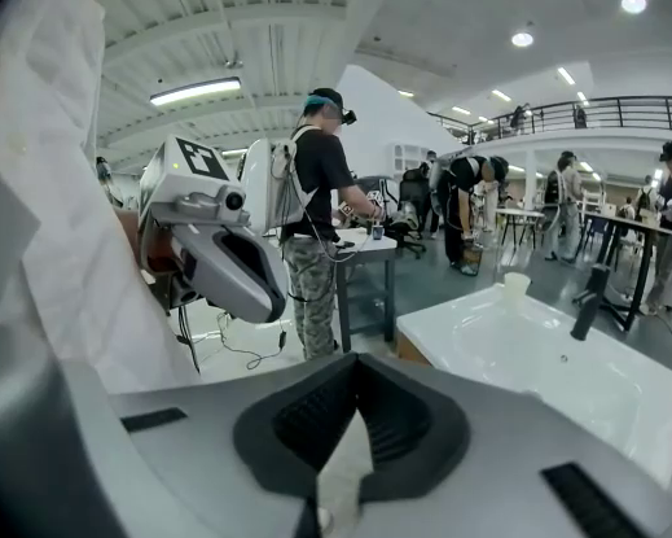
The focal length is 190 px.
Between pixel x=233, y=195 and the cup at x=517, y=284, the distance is 63.0cm.
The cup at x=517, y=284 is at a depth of 39.4cm.
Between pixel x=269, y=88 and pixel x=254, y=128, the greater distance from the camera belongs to pixel x=254, y=128.
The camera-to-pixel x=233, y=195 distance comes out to 17.3cm.
